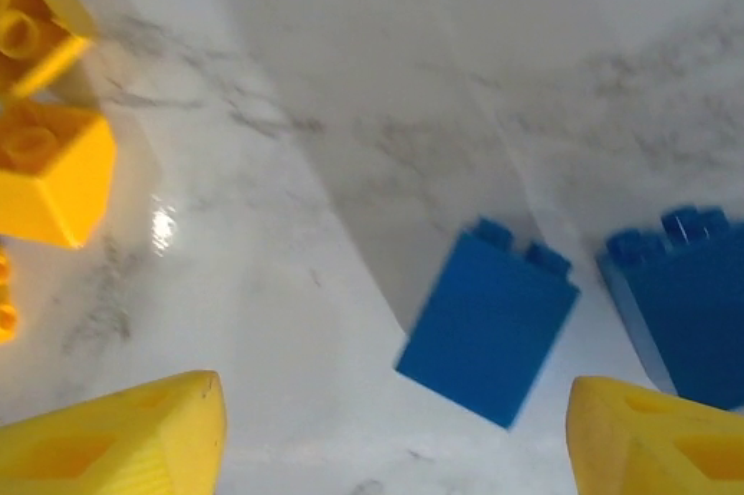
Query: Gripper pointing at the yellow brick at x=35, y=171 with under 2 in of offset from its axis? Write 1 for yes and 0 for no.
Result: 0
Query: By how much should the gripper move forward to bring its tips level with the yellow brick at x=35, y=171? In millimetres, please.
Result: 71 mm
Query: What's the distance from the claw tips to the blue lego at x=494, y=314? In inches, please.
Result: 1.9 in
